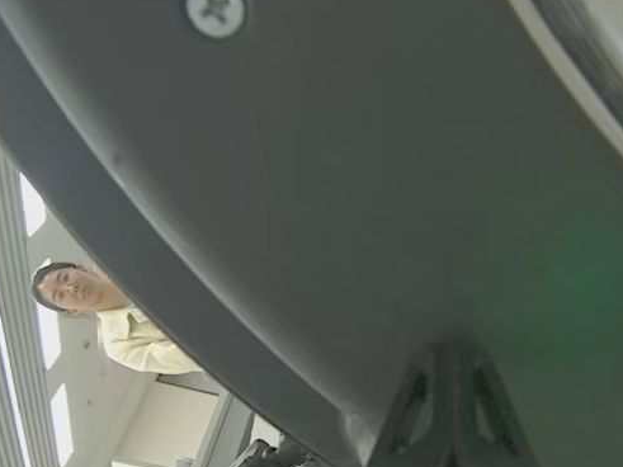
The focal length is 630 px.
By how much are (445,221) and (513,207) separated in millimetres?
11

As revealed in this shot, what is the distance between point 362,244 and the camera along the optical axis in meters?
0.099

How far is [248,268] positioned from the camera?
0.335 ft

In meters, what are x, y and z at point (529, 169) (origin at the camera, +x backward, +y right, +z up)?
(-0.093, 0.034, 0.010)

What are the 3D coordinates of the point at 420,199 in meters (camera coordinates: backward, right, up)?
(-0.096, 0.017, 0.005)

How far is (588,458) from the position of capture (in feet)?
0.356

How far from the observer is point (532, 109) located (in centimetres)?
9.2

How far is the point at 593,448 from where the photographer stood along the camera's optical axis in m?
0.108

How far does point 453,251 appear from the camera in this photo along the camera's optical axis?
0.098 meters

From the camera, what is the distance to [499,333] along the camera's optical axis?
10.2 centimetres

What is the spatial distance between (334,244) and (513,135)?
0.033 metres

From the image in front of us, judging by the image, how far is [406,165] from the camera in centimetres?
9.4

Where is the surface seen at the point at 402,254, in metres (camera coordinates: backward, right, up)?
(-0.099, 0.014, -0.003)

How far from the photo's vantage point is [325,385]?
107mm
